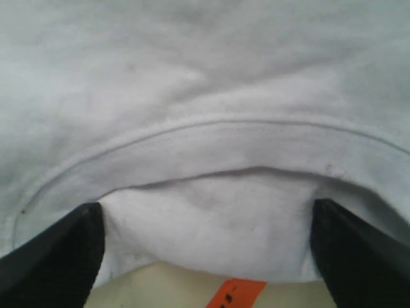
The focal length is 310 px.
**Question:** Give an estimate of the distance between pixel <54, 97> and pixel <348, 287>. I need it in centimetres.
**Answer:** Estimated: 11.3 cm.

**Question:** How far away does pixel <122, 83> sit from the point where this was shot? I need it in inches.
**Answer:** Approximately 4.2 in.

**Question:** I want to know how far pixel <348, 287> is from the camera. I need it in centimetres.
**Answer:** Roughly 9.4 cm from the viewpoint.

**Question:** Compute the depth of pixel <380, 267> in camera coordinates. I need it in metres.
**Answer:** 0.077 m from the camera.

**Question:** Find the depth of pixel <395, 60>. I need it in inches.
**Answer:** It's roughly 3.7 in from the lens.

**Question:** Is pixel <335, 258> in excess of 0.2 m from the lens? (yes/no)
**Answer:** No

